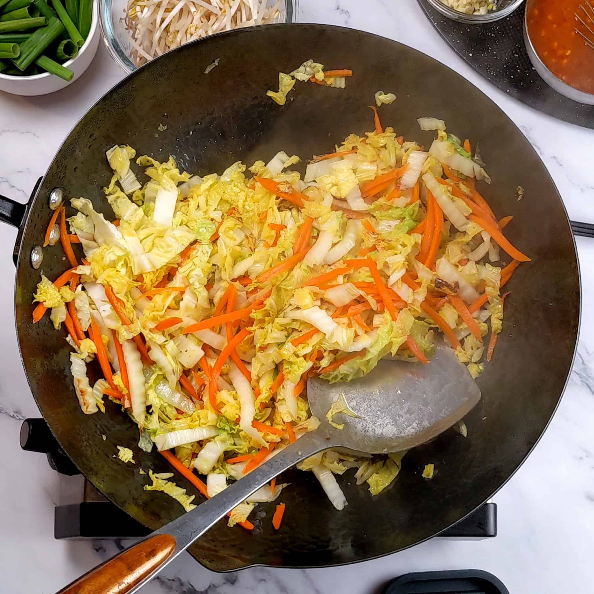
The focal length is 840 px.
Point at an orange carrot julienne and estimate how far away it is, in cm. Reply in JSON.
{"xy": [196, 481], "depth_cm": 55.7}
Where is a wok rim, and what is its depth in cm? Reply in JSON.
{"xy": [417, 52], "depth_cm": 55.2}
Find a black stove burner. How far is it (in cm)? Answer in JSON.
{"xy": [123, 525], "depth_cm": 56.0}
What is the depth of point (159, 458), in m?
0.56
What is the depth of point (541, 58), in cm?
63.6
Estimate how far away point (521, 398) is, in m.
0.55
